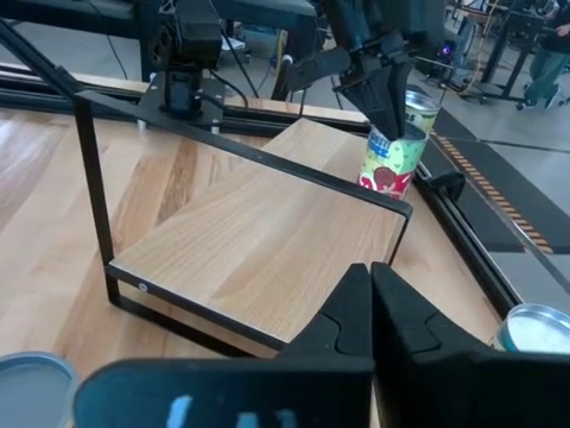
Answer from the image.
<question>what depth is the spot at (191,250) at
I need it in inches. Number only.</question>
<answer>13.3</answer>
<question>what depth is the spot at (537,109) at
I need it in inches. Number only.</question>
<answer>160.7</answer>
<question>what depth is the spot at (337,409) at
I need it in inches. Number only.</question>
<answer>1.4</answer>
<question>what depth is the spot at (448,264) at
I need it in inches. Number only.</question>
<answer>17.3</answer>
